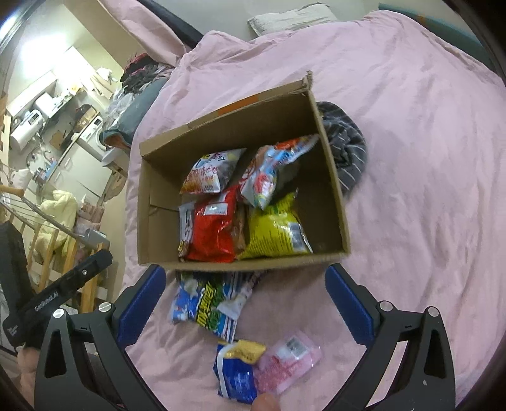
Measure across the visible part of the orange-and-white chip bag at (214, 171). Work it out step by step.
True size ≈ 5.3 cm
Opposite edges: (197, 162), (229, 179)
Size in the image = sqrt((229 - 197)^2 + (179 - 162)^2) = 36 px
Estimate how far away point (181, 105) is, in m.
0.559
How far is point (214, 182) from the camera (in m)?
0.242
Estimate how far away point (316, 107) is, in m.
0.173
